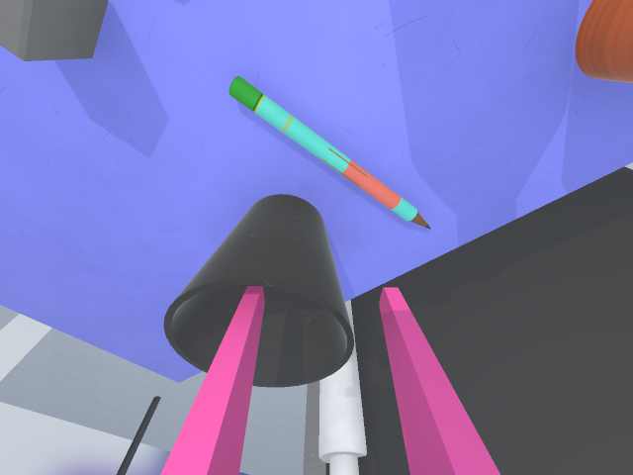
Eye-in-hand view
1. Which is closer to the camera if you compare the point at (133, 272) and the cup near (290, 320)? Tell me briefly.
It looks like the cup near (290, 320) is nearer.
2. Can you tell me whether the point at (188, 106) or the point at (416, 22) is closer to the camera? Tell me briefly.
The point at (416, 22).
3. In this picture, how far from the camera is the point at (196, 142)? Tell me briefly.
15.3cm.
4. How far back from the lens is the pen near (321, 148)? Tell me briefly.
14.4cm, roughly.
